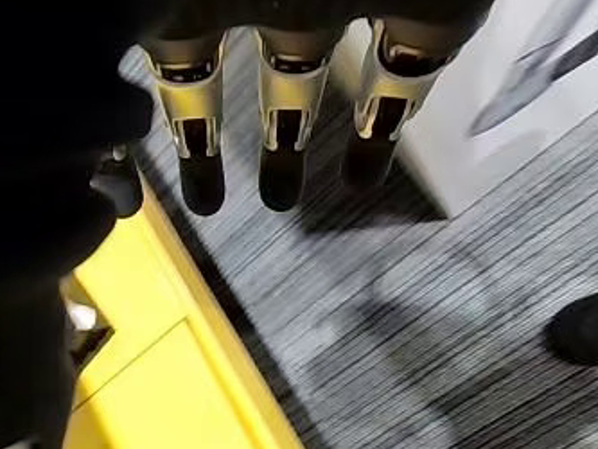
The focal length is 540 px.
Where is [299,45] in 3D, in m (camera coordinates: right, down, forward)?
(0.000, -0.034, 0.110)

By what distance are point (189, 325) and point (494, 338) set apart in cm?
30.2

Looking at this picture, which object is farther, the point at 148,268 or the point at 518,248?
the point at 518,248

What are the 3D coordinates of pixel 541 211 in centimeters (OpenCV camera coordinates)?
(22.7, -1.0, 54.2)

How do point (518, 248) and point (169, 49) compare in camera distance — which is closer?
point (169, 49)

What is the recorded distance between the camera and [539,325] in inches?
20.80

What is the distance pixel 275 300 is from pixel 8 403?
0.582 metres

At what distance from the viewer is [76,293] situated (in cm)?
46.4

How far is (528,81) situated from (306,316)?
0.336 metres

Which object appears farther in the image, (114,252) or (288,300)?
(288,300)

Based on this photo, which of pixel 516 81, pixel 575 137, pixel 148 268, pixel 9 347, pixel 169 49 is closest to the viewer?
pixel 9 347

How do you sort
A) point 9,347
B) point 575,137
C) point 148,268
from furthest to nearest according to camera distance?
point 575,137, point 148,268, point 9,347

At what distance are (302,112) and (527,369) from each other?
475 millimetres

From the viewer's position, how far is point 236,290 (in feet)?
2.143

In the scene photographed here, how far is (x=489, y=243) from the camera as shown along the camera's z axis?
0.554 metres

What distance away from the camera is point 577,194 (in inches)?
20.99

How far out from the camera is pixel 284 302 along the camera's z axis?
62.7cm

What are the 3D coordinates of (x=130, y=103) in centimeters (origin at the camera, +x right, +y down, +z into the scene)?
(-1.7, -1.2, 5.5)

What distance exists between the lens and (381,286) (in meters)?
0.587

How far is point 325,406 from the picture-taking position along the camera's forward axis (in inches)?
23.39

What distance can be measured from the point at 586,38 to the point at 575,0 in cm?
5.9

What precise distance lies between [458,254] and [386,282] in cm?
7.7

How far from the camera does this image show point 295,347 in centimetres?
61.5
